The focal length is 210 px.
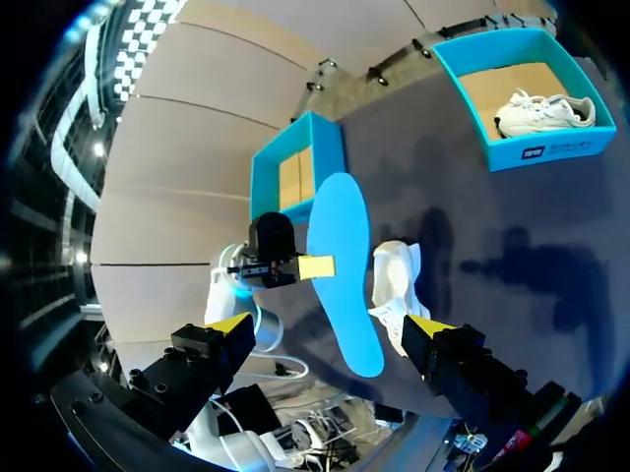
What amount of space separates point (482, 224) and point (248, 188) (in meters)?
2.020

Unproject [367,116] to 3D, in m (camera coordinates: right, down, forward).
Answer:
(0.123, -0.401, 0.568)

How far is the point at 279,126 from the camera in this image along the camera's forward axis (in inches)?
77.28

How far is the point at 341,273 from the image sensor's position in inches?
8.73

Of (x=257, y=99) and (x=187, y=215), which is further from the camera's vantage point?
(x=257, y=99)

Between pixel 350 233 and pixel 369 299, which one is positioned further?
pixel 369 299

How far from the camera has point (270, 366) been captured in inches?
74.69

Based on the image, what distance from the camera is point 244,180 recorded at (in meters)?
1.880

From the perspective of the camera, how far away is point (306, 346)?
74.5 cm

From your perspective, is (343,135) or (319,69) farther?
(319,69)

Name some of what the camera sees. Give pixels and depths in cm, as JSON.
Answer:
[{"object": "shoe", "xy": [395, 281], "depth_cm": 46.1}, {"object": "insole", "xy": [344, 265], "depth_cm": 21.9}]

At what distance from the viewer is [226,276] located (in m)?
0.369

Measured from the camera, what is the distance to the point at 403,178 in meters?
0.497

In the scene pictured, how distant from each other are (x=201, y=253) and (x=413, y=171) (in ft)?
5.317

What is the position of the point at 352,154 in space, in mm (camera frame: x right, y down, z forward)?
(74, -273, 609)

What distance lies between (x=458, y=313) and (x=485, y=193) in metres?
0.279

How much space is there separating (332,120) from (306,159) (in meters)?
1.283

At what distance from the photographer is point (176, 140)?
4.172 ft
